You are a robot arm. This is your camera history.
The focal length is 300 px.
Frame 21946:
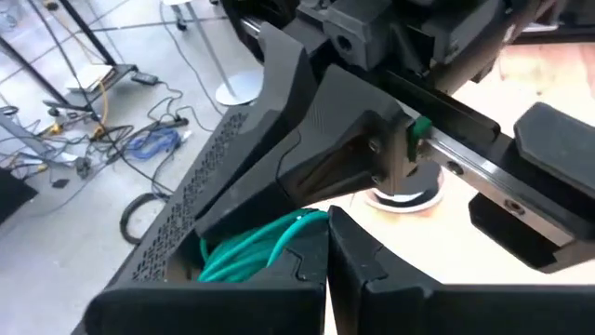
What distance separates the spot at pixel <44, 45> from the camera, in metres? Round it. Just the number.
3.0
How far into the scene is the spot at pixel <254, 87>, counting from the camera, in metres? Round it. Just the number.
1.9
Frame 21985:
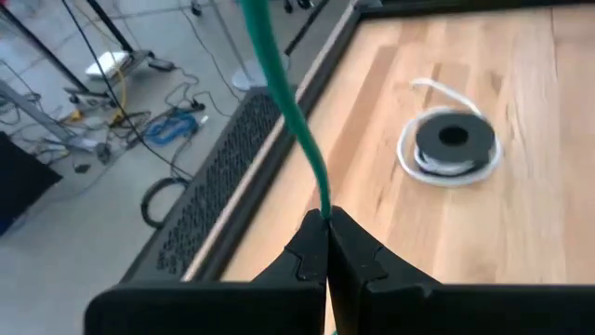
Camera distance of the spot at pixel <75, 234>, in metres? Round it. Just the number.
1.5
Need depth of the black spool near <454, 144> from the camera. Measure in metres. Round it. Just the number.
0.3
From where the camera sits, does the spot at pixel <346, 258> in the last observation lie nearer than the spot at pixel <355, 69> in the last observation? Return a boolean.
true
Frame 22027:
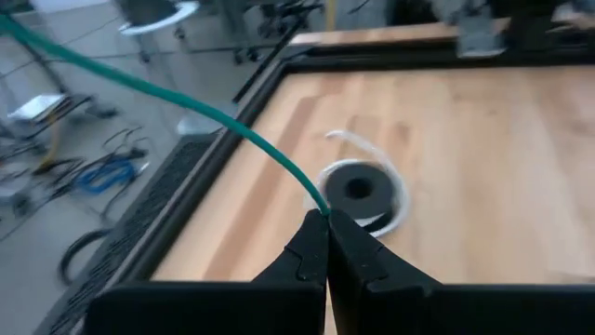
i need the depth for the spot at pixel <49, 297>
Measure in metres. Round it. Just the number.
1.2
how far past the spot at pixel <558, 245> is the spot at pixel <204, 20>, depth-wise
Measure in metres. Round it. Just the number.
3.4
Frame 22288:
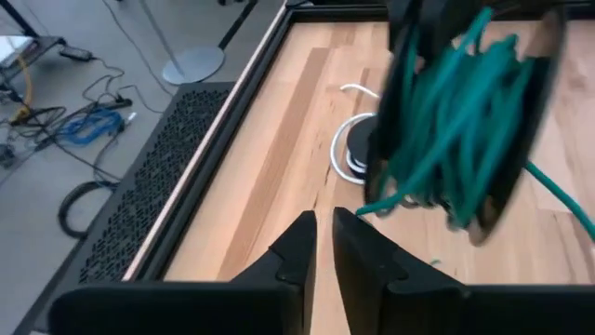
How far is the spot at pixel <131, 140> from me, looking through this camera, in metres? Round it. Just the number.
1.6
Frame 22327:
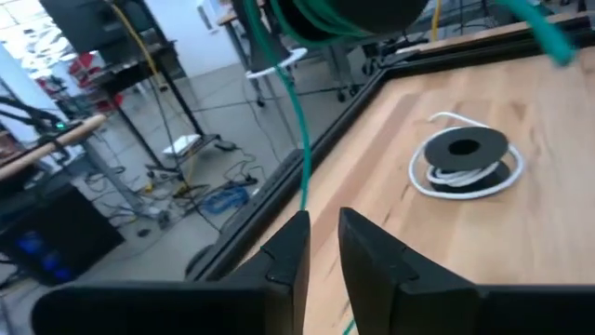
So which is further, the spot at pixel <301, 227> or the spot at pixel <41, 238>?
spot at pixel <41, 238>
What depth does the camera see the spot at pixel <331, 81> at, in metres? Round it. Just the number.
3.2
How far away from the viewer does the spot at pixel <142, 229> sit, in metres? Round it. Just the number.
2.1
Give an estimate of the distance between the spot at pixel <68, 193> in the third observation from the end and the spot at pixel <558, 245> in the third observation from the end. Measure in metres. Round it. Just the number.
2.1
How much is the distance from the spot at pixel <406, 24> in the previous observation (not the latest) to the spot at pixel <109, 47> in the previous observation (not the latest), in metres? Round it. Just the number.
2.7
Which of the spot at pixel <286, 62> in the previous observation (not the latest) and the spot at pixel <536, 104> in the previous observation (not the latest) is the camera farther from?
spot at pixel <286, 62> in the previous observation (not the latest)
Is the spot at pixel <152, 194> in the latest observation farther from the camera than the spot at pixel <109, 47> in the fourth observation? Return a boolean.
true
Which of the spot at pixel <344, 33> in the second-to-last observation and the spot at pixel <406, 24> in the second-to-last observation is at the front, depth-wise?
spot at pixel <406, 24> in the second-to-last observation
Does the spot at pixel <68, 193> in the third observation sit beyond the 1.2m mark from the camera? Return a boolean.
true
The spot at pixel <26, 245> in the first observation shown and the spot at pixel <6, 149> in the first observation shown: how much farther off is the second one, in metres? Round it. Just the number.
0.5
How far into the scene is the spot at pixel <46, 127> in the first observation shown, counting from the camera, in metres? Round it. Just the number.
2.4
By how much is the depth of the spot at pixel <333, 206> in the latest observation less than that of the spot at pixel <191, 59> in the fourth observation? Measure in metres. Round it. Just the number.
1.5
